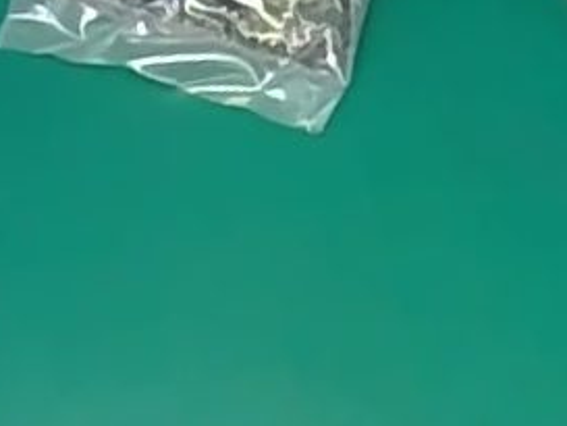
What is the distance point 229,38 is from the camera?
427 mm

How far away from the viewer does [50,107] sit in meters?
0.447

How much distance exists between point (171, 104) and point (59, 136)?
0.053m

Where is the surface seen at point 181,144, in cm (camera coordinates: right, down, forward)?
(-3.7, -2.5, 43.2)

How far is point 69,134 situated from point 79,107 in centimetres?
1.4

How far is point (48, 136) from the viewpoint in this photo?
45.5cm

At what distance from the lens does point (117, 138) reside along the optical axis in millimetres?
443

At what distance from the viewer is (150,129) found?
1.428 feet

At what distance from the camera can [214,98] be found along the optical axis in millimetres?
422

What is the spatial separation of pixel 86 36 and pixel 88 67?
0.013 m

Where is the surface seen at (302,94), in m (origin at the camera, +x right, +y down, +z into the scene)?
(0.007, -0.042, 0.419)

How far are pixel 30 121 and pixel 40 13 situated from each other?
45 millimetres

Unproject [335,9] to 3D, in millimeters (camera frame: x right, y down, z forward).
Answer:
(19, -75, 433)

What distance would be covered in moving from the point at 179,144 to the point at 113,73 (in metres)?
0.035

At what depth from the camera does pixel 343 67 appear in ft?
1.366

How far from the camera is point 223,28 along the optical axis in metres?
0.429

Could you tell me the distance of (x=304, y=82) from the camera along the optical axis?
0.421 metres
